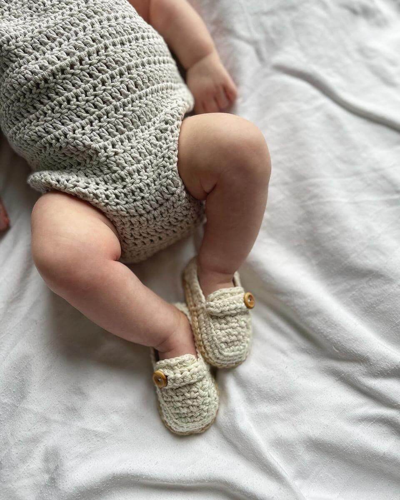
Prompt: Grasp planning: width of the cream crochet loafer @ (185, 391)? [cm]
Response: Approximately 4.2 centimeters.

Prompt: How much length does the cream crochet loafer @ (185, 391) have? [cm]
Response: Approximately 9.0 centimeters.

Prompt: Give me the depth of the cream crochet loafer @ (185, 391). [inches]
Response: Approximately 15.8 inches.

